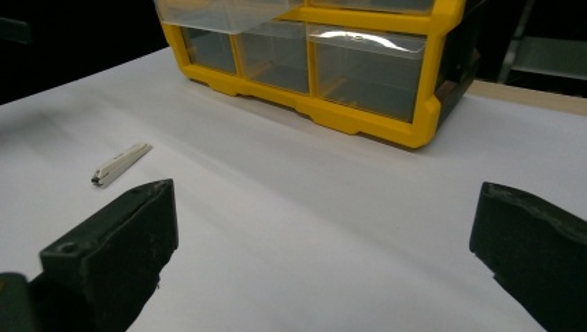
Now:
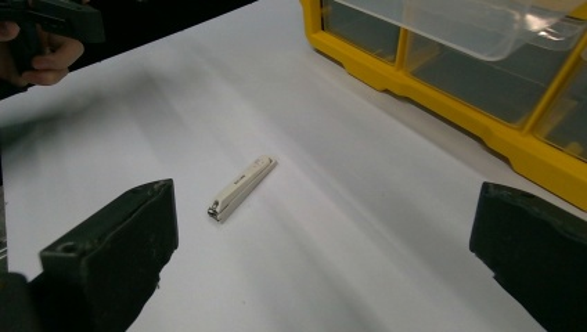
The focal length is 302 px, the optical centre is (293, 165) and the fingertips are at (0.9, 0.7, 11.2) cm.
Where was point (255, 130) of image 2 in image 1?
[137, 132]
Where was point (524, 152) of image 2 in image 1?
[314, 108]
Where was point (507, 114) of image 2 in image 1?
[303, 88]
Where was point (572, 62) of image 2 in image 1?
[310, 46]
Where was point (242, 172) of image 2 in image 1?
[121, 152]
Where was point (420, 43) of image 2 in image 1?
[252, 60]
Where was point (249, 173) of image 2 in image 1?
[127, 152]
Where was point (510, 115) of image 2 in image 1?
[304, 89]
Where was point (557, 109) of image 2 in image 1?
[330, 82]
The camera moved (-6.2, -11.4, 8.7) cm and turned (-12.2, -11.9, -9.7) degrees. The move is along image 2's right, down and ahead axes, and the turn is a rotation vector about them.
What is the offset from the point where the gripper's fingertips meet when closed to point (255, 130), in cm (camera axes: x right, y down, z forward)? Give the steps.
Same point in image 1: (137, 132)
Lens distortion: small
Without the rotation = (137, 132) rotated by (12.2, 11.9, 9.7) degrees = (216, 49)
Disparity in y = 49 - 130 = -81 px
Pixels from centre = 49 - 165 = -116 px
Depth = (focal length * move down - pixels from centre * move ahead) / disparity = (302 * (-11.4) - (-116) * 8.7) / (-81) = (-3442.8 - (-1009.2)) / (-81) = -2433.6 / (-81) = 30.0 cm
Right of the camera = (x - centre x) * depth / focal length = (255 - 293) * 30.0 / 302 = -3.8 cm
Down from the camera = (y - centre y) * depth / focal length = (130 - 165) * 30.0 / 302 = -3.5 cm
Offset = (right, down, depth) - fingertips = (-3.8, -3.5, 30.0) - (0.9, 0.7, 11.2) = (-4.7, -4.2, 18.8) cm
Would the fingertips close on that exact spot? no
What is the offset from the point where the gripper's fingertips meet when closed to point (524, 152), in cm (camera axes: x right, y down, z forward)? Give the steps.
Same point in image 1: (314, 108)
Lens distortion: small
Without the rotation = (314, 108) rotated by (12.2, 11.9, 9.7) degrees = (399, 44)
Disparity in x = 399 - 524 = -125 px
Pixels from centre = 399 - 293 = 106 px
Depth = (focal length * move right - pixels from centre * move ahead) / disparity = (302 * (-6.2) - 106 * 8.7) / (-125) = (-1872.4 - 922.2) / (-125) = -2794.6 / (-125) = 22.4 cm
Right of the camera: about 17.4 cm
Down from the camera: about -1.0 cm
Offset = (right, down, depth) - fingertips = (17.4, -1.0, 22.4) - (0.9, 0.7, 11.2) = (16.5, -1.7, 11.2) cm
Would the fingertips close on that exact spot? no
